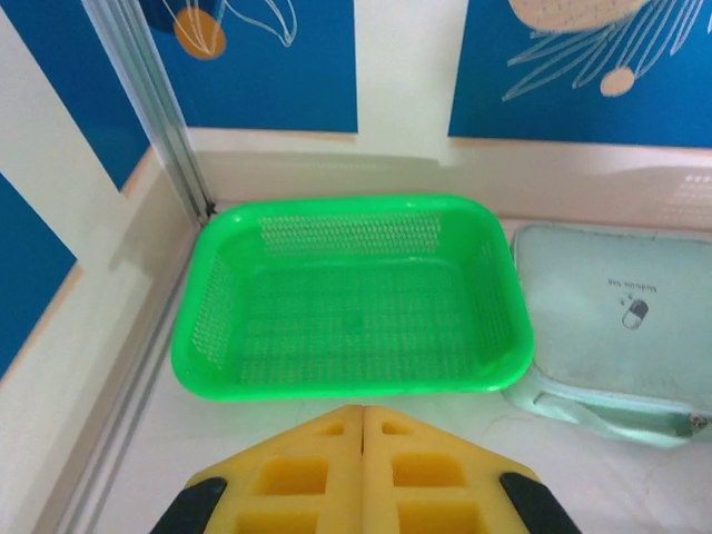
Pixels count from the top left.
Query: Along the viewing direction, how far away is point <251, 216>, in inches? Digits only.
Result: 22.5
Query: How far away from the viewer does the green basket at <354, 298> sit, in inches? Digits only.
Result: 23.2
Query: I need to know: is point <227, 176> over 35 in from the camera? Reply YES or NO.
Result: NO
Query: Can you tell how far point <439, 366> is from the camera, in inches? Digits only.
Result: 20.7
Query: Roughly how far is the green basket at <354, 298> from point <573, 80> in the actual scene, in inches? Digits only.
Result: 14.9
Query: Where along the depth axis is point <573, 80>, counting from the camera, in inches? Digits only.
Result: 20.4
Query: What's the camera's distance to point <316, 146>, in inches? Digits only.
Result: 25.1
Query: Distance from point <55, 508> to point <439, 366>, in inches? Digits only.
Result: 17.8
